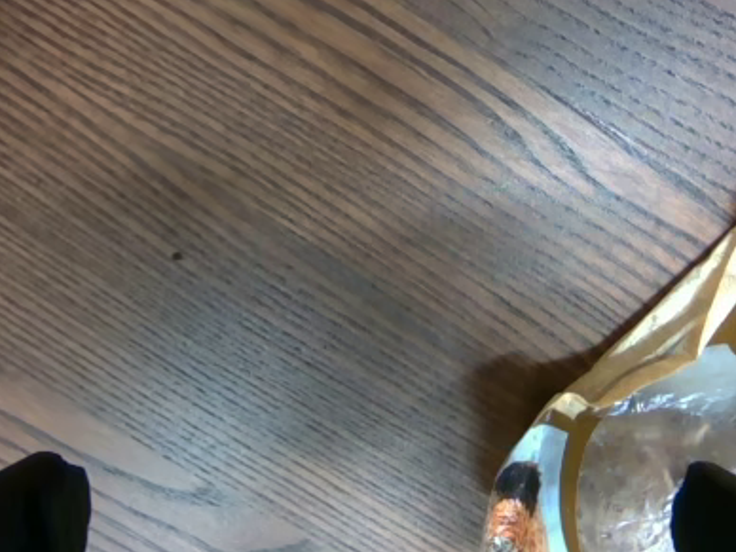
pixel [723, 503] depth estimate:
8.3 cm
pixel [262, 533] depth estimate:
21.5 cm
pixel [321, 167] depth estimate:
18.4 cm
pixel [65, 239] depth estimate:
19.5 cm
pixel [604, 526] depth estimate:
16.3 cm
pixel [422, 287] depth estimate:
19.0 cm
